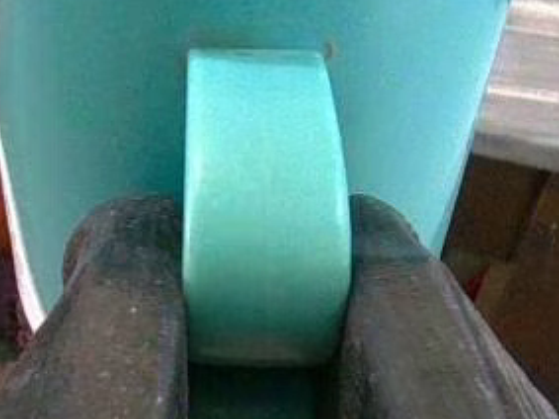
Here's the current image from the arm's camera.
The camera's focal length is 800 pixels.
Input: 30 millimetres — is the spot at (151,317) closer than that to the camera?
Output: Nope
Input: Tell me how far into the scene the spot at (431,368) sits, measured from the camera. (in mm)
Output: 64 millimetres
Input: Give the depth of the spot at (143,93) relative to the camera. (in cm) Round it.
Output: 9 centimetres
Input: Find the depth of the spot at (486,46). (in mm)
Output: 109 millimetres
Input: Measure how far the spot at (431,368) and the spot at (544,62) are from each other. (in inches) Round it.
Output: 23 inches
